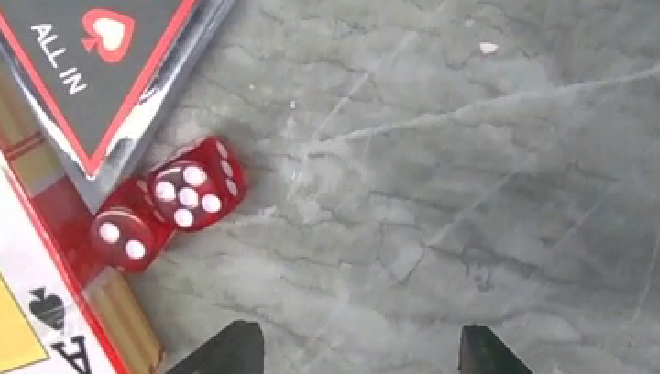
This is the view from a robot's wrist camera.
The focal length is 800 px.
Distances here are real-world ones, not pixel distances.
Straight-line distance, point column 384, row 323 to point column 153, row 255?
Answer: 63 millimetres.
Please tell me the depth of point column 153, row 255 as seen from the camera.
Answer: 195 millimetres.
Tell me how far into the scene point column 142, row 345 sits, measured from the camera.
Answer: 210 millimetres.
Tell me how far into the scene point column 266, row 68 sits, measured from the camera.
Answer: 193 millimetres.
What's the camera depth reading for point column 384, row 323?
Answer: 212 millimetres.
If I'm looking through this camera, how far away is point column 219, row 134?
Answer: 200 millimetres.
